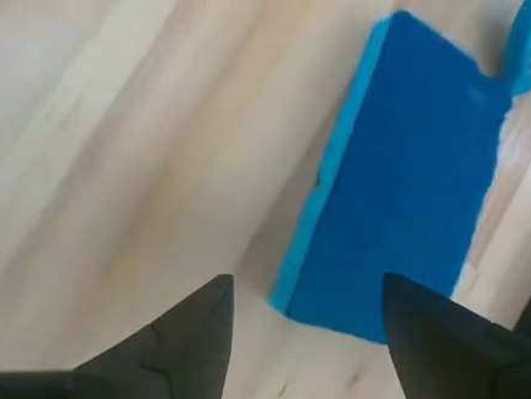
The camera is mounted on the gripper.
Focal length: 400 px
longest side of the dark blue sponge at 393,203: 4.0 inches.
